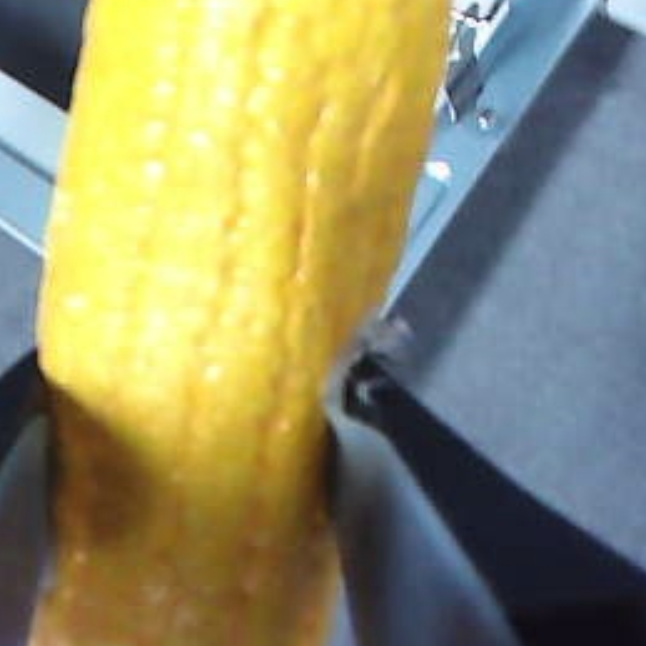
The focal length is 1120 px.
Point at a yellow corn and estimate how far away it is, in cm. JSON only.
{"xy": [260, 93], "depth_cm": 10.7}
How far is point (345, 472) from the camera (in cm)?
11.6
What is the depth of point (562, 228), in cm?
35.9
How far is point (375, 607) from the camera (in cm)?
10.7
